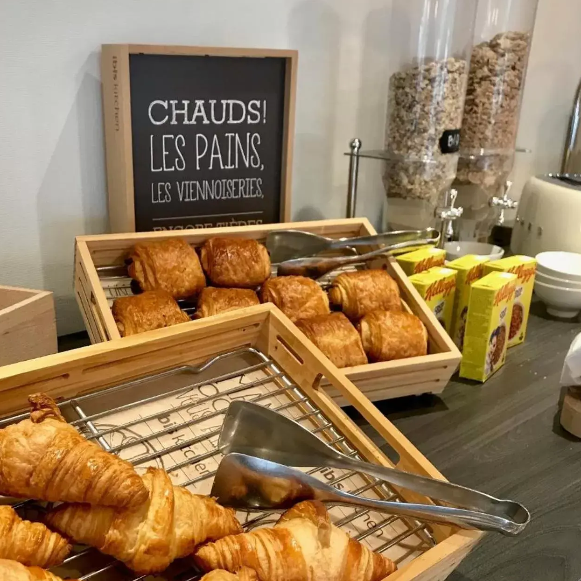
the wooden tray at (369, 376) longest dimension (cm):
35
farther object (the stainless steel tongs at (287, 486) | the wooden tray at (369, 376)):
wooden tray
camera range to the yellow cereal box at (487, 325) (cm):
85
